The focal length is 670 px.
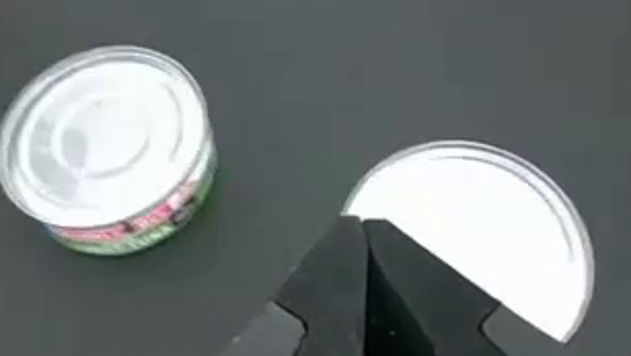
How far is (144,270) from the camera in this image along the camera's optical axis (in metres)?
0.273

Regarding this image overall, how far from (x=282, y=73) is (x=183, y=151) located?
77 mm

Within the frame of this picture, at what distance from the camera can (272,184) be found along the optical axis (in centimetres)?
28.9

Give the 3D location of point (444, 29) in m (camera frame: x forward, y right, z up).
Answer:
(0.323, 0.063, 0.073)

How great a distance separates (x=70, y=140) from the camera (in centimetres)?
26.7

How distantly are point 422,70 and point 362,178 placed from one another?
63mm

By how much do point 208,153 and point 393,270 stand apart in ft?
0.652

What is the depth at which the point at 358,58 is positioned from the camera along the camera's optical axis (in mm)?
318

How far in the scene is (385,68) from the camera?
0.314m

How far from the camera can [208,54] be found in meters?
0.324

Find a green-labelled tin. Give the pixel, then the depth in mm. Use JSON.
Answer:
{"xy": [107, 147], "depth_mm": 264}

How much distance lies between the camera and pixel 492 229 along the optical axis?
20.9 centimetres

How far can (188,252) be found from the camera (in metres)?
0.276

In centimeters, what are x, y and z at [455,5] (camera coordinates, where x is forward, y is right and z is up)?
(33.0, 7.0, 8.7)

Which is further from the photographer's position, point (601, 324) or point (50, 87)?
point (50, 87)

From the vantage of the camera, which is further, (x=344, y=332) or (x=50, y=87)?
(x=50, y=87)

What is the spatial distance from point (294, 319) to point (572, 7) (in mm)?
302

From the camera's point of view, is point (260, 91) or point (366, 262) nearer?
point (366, 262)
